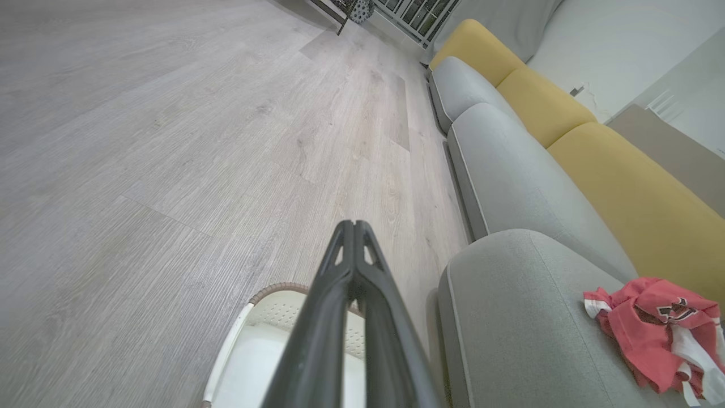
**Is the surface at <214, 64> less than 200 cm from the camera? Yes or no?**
yes

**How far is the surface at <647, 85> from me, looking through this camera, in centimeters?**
In camera coordinates, the surface at <647, 85> has a depth of 170.8 cm.

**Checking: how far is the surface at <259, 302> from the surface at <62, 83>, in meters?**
Between the surface at <259, 302> and the surface at <62, 83>, the distance is 0.693 m.

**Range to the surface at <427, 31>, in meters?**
The surface at <427, 31> appears at a camera distance of 3.463 m.

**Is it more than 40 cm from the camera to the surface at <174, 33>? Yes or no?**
yes

